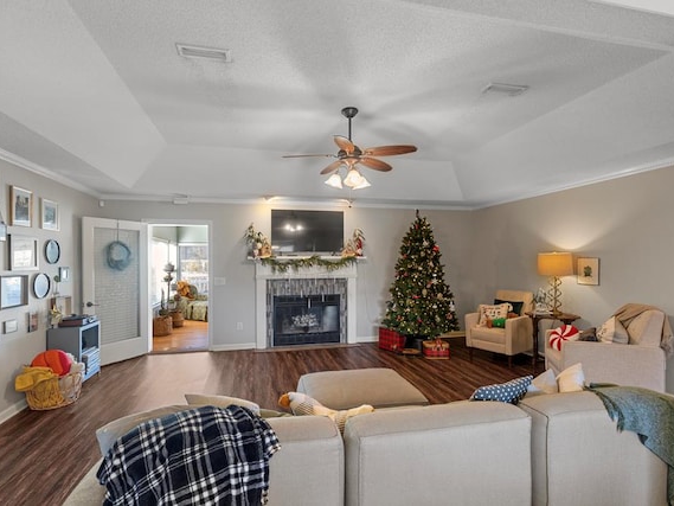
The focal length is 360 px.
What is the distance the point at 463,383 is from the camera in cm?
429

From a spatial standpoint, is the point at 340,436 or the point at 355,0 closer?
the point at 340,436

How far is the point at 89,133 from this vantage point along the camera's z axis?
318 centimetres

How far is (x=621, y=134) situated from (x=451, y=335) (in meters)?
4.25

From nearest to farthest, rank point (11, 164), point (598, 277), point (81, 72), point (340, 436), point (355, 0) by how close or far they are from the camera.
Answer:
point (340, 436), point (355, 0), point (81, 72), point (11, 164), point (598, 277)

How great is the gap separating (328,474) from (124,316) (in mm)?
4772

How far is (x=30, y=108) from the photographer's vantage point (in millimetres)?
2485

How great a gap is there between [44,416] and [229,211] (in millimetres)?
3492

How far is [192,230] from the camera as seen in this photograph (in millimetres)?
9368

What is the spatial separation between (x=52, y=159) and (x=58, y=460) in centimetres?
262

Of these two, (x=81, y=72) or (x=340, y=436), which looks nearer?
(x=340, y=436)

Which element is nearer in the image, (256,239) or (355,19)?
(355,19)

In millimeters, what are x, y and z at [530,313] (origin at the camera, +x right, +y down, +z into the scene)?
(2580, 810, 4934)

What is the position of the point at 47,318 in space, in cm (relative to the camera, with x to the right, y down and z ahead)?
(-318, 72, 392)

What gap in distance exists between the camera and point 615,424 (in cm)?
174

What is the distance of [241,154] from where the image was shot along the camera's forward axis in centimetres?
479

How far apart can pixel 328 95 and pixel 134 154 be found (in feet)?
8.14

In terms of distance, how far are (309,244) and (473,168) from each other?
9.01ft

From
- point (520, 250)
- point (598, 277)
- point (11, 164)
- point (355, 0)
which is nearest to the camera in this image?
point (355, 0)

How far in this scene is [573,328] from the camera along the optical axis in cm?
417

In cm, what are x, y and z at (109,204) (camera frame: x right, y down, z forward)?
(-345, -73, 541)

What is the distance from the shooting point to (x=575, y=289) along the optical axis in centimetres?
483

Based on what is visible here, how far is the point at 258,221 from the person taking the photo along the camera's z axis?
595 centimetres
